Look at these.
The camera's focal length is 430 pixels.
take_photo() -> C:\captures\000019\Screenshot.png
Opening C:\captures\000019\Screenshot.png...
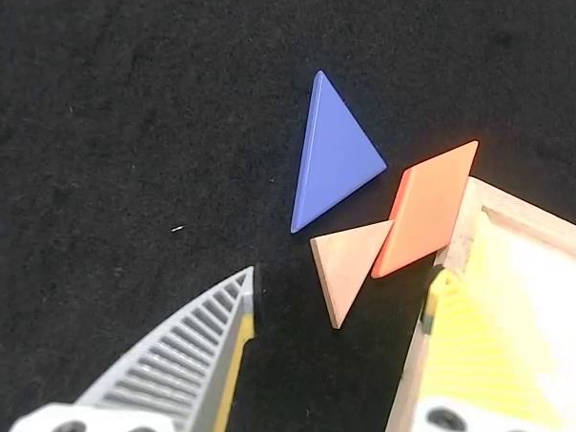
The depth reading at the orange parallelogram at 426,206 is 6.9 inches.
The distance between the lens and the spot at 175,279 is 6.1 inches.
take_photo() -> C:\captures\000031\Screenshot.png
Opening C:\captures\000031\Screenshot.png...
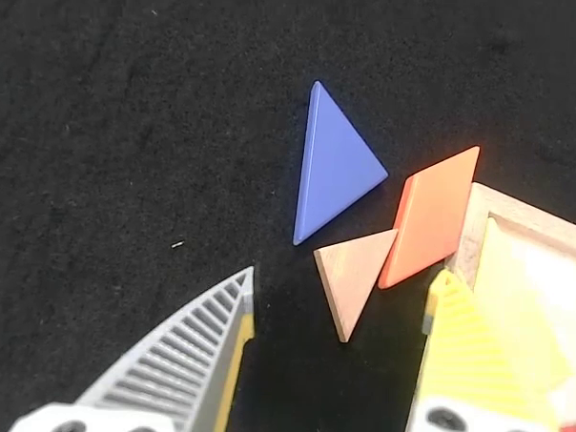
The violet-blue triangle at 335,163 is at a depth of 6.5 inches.
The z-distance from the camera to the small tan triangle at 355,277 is 6.3 inches.
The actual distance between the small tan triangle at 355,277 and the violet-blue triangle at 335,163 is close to 1.7 inches.
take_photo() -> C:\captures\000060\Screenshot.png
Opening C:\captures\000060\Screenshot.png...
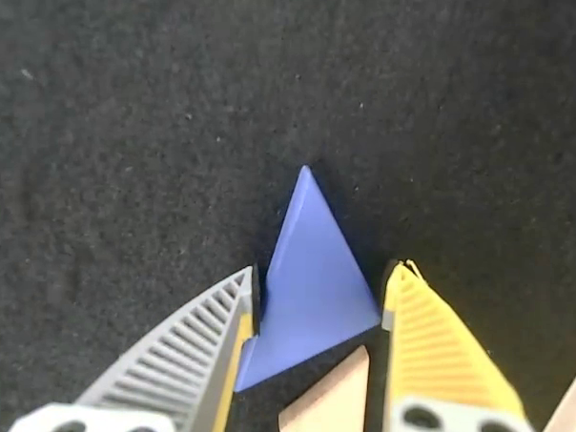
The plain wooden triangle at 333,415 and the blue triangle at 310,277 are 1.8 inches apart.
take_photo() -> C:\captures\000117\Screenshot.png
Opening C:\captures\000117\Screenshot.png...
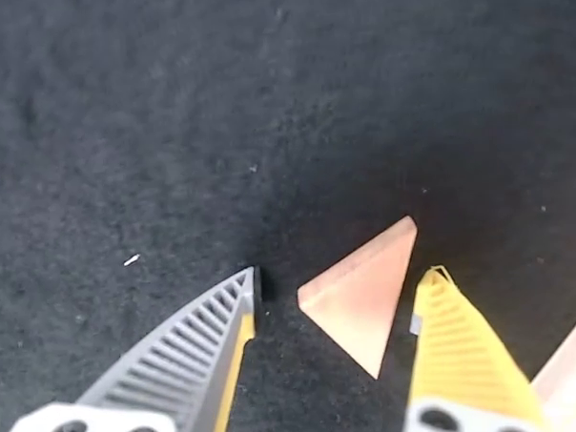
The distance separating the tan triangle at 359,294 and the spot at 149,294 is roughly 2.1 inches.
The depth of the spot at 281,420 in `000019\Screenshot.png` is 6.1 inches.
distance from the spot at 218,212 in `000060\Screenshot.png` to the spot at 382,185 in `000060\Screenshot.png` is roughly 1.6 inches
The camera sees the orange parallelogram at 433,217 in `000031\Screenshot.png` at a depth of 6.8 inches.
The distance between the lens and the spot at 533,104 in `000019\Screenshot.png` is 8.1 inches.
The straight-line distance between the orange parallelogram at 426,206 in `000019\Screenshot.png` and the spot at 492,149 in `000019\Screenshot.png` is 1.9 inches.
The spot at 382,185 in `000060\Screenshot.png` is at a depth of 4.1 inches.
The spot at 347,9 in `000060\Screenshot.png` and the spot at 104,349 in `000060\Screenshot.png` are 4.1 inches apart.
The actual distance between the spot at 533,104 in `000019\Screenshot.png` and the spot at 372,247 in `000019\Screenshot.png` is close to 4.3 inches.
